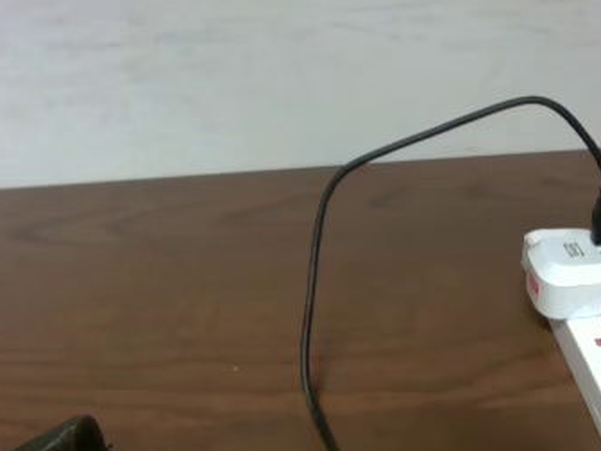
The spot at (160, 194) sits 60.9 centimeters from the camera.
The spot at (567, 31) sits 53.4 centimeters from the camera.
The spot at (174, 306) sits 43.0 centimeters from the camera.
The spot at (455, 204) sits 50.3 centimeters from the camera.
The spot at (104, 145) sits 64.3 centimeters from the camera.
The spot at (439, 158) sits 59.7 centimeters from the camera.
